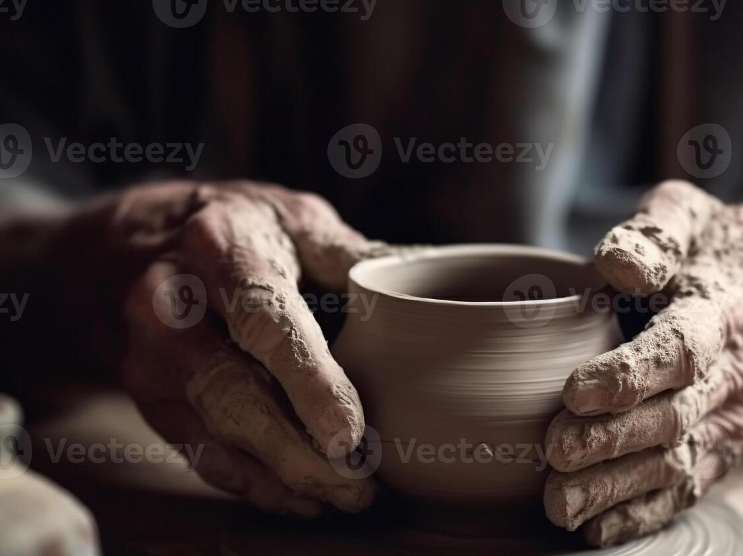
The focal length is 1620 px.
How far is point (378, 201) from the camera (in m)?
0.87
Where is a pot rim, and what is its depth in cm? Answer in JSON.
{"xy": [470, 250], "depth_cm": 67.1}
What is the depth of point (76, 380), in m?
0.81
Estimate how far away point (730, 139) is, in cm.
90.1
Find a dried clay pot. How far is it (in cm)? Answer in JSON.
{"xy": [468, 371], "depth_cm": 59.9}
